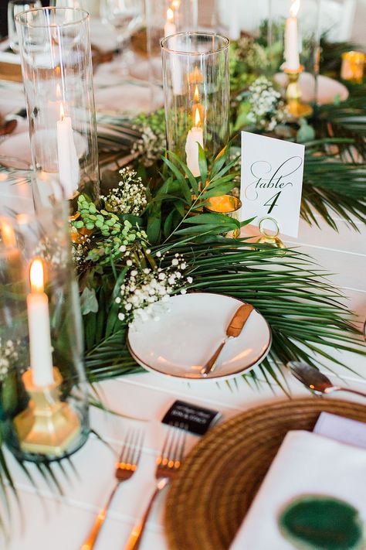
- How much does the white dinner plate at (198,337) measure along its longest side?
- roughly 0.17 m
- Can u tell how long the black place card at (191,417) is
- roughly 0.06 m
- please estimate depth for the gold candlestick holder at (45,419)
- roughly 1.08 m
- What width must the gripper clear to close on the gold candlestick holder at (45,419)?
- roughly 0.07 m
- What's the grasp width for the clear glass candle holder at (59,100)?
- roughly 0.09 m
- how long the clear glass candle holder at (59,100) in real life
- roughly 0.26 m
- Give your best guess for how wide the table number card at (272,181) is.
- roughly 0.08 m
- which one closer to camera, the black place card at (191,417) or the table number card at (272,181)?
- the black place card
